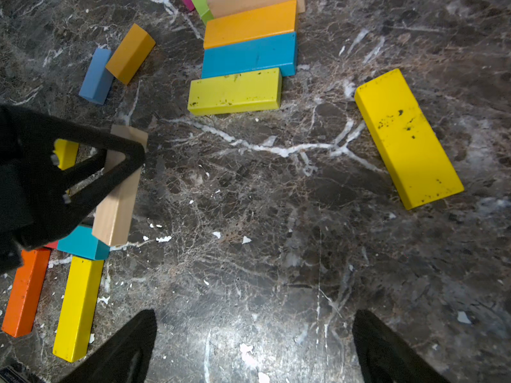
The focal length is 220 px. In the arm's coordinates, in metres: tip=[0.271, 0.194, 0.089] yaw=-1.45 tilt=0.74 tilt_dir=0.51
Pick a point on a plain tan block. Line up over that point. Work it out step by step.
Plain tan block: at (117, 205)
Spot straight below the gripper: (287, 288)
Error right in the image ≈ -0.132 m
Error up in the image ≈ 0.059 m
Image right, in the arm's axes = (cos(yaw), sin(yaw)) = (cos(-1.45), sin(-1.45)) = (0.121, -0.993)
Image up, in the arm's axes = (-sin(yaw), cos(yaw)) = (0.993, 0.121)
Move = error right × image right + error up × image up = -0.132 × (0.121, -0.993) + 0.059 × (0.993, 0.121) = (0.043, 0.138) m
Target = tip + move = (0.271, 0.194) + (0.043, 0.138) = (0.314, 0.332) m
Distance to move = √(0.043² + 0.138²) = 0.145 m
Already lined up (within 0.02 m)? 0.145 ≥ 0.02, so no
